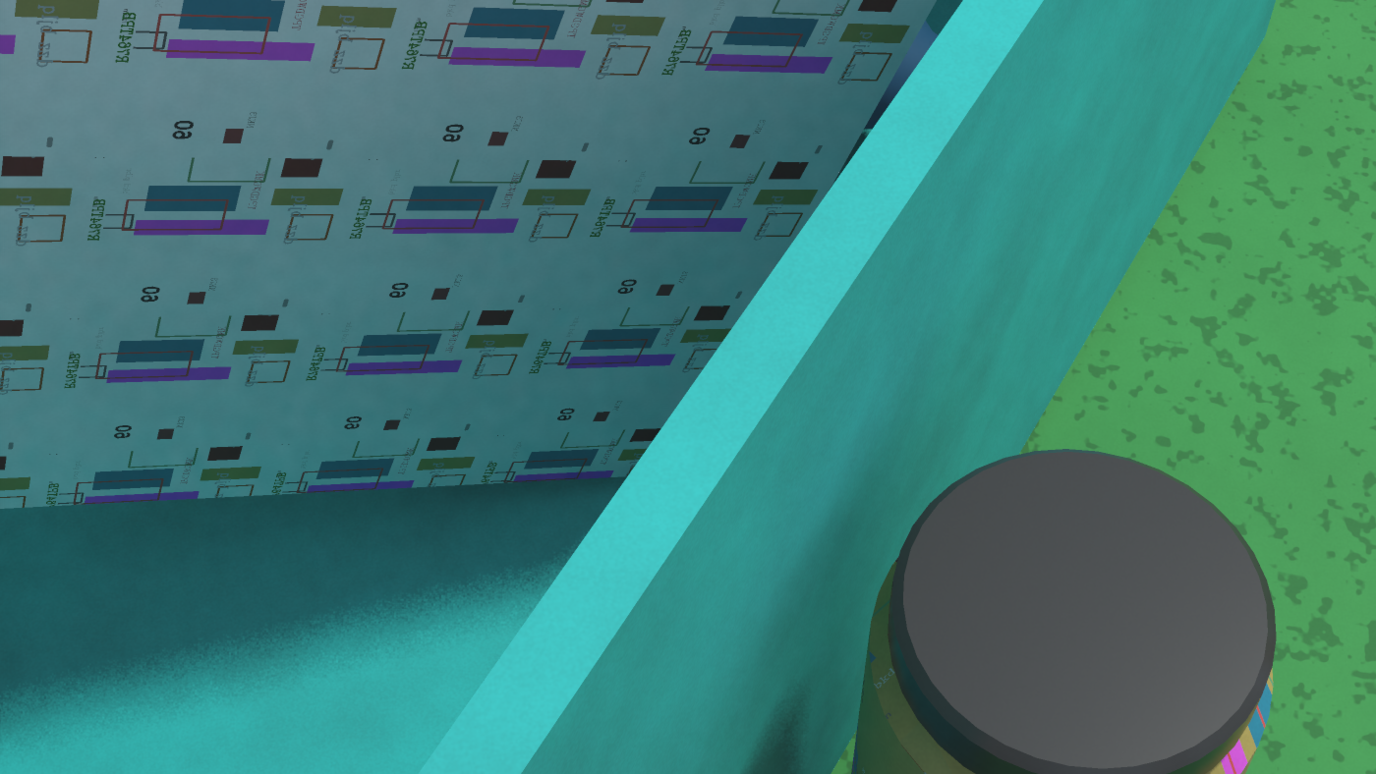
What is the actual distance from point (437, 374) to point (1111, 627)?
19.4 cm

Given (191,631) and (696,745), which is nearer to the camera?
(696,745)

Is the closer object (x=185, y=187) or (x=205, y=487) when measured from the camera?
(x=185, y=187)

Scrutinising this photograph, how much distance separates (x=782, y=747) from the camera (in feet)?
1.635

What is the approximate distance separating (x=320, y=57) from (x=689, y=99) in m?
0.083

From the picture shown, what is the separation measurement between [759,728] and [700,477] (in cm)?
12.3

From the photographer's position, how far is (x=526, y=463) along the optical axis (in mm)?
593

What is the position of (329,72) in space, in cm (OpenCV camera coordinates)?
(-7.1, -6.2, 44.2)

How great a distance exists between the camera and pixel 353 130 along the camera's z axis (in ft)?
1.507

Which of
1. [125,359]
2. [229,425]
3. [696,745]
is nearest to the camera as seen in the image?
[696,745]

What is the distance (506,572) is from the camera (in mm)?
600

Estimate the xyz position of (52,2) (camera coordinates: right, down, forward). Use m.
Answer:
(-0.116, -0.070, 0.408)

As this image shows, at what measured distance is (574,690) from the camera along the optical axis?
33.7cm

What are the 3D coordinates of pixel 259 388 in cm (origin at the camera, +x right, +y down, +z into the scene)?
(-10.2, 0.0, 53.2)

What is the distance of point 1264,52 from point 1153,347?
0.127 meters

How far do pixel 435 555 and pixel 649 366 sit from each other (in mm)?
85

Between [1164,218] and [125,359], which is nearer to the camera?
[125,359]

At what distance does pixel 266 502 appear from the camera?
24.13 inches

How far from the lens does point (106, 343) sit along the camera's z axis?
1.645 feet

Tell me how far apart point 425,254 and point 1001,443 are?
172mm

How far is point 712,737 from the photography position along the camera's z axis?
431 mm

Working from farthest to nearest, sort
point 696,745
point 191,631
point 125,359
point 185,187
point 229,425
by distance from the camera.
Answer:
point 191,631, point 229,425, point 125,359, point 185,187, point 696,745

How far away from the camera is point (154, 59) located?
42.7 cm
